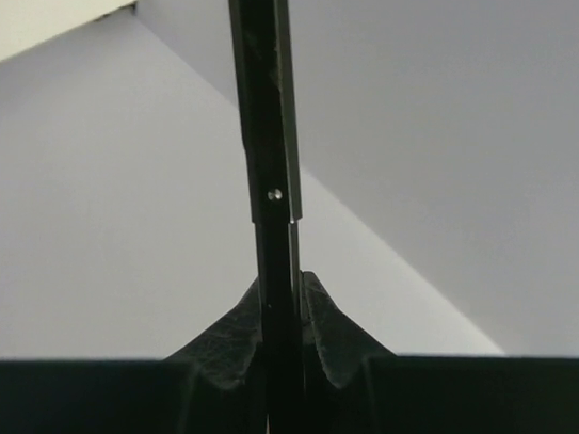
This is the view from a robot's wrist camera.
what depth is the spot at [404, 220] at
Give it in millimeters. Approximately 615 mm.
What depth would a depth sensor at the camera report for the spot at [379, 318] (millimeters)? Approximately 604 mm.
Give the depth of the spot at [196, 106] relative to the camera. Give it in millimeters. Approximately 645 mm.
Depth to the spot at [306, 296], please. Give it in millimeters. Approximately 106 mm.
